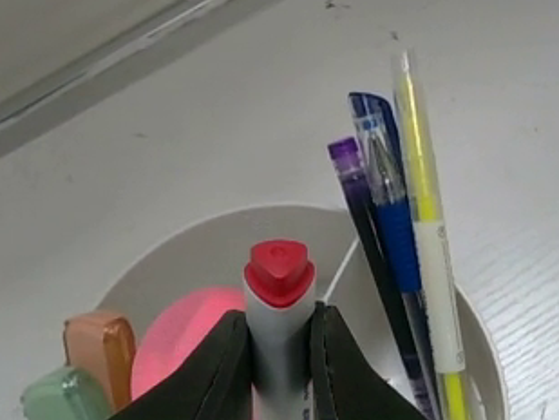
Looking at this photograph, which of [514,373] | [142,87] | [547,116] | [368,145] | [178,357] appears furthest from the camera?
[142,87]

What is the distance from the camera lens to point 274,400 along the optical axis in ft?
0.469

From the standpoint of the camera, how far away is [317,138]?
1.225 feet

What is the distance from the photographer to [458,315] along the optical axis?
0.227m

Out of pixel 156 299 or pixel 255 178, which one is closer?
pixel 156 299

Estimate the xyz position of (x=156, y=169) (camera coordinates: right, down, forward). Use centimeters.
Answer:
(-6.6, -2.2, 38.8)

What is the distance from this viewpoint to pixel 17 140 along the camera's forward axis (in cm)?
42.3

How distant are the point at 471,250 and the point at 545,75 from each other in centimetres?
10.4

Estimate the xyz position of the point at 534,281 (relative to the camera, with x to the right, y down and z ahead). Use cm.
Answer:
(11.4, 3.2, 31.3)

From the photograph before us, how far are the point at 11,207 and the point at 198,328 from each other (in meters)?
0.257

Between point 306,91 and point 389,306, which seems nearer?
point 389,306

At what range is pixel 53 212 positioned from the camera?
39.0 cm

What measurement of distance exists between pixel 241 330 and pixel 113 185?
27.5 centimetres

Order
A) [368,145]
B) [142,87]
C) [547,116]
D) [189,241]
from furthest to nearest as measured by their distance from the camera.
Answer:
[142,87] → [547,116] → [189,241] → [368,145]

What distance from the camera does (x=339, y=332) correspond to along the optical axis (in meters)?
0.127

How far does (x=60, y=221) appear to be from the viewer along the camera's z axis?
38.7 centimetres

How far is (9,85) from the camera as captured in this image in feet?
1.479

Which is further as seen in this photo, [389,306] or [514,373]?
[514,373]

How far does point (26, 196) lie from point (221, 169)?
4.42 inches

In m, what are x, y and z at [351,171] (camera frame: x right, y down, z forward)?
(0.023, -0.012, 0.230)

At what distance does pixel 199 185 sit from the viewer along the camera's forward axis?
0.377 meters

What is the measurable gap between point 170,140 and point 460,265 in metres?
0.170

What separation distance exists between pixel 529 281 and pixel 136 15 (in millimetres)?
289
